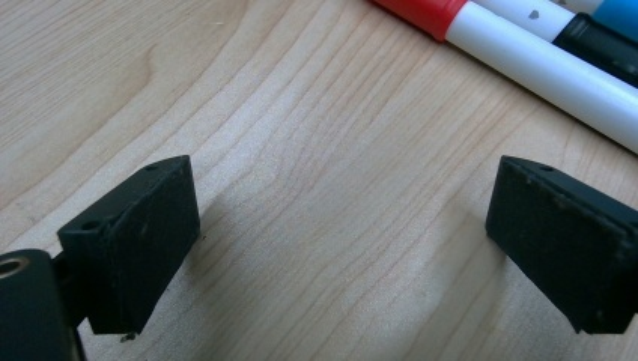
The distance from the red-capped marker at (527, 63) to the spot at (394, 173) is 2.3 inches.
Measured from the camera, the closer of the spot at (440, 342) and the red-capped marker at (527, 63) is the spot at (440, 342).
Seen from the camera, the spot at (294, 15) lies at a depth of 5.2 inches.
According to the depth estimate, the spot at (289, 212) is 3.9 inches from the camera.
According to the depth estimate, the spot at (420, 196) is 4.0 inches from the camera.
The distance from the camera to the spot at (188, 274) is 3.6 inches.
